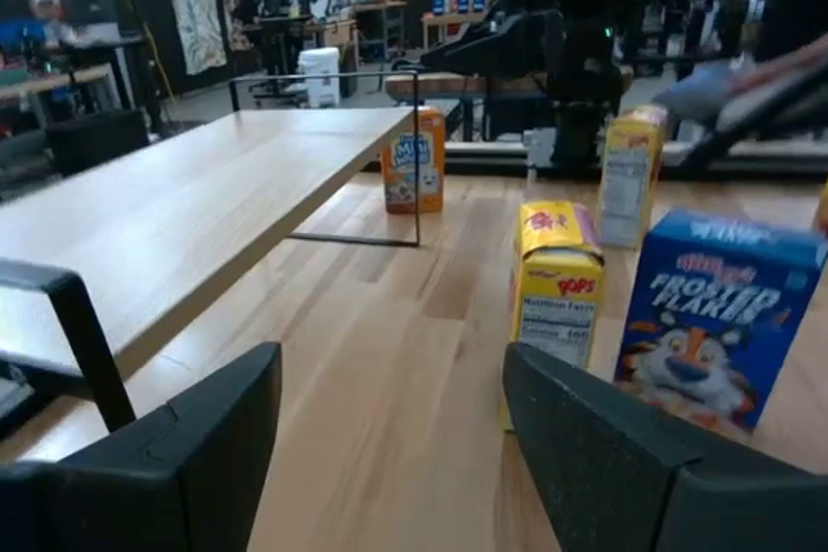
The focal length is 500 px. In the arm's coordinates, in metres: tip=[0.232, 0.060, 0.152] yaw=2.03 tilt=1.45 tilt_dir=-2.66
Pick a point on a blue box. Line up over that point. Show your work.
Blue box: at (712, 313)
Where the gripper would land: below the picture
Offset right in the picture ≈ 0.164 m
Offset up in the picture ≈ 0.132 m
Picture right, in the arm's axes = (cos(yaw), sin(yaw)) = (cos(2.03), sin(2.03)) = (-0.443, 0.896)
Picture up, in the arm's axes = (-sin(yaw), cos(yaw)) = (-0.896, -0.443)
Move = offset right × picture right + offset up × picture up = 0.164 × (-0.443, 0.896) + 0.132 × (-0.896, -0.443) = (-0.191, 0.088) m
Target = tip + move = (0.232, 0.060) + (-0.191, 0.088) = (0.041, 0.148) m
Length of the move = √((-0.191)² + 0.088²) = 0.210 m
Lined up before moving (within 0.02 m)? 0.210 ≥ 0.02, so no
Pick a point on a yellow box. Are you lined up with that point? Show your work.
Yellow box: at (558, 292)
Where the gripper would land: below the picture
Offset right in the picture ≈ 0.085 m
Offset up in the picture ≈ 0.132 m
Picture right, in the arm's axes = (cos(yaw), sin(yaw)) = (cos(2.03), sin(2.03)) = (-0.443, 0.896)
Picture up, in the arm's axes = (-sin(yaw), cos(yaw)) = (-0.896, -0.443)
Move = offset right × picture right + offset up × picture up = 0.085 × (-0.443, 0.896) + 0.132 × (-0.896, -0.443) = (-0.156, 0.018) m
Target = tip + move = (0.232, 0.060) + (-0.156, 0.018) = (0.076, 0.078) m
Length of the move = √((-0.156)² + 0.018²) = 0.157 m
Lined up (within 0.02 m)? 0.157 ≥ 0.02, so no
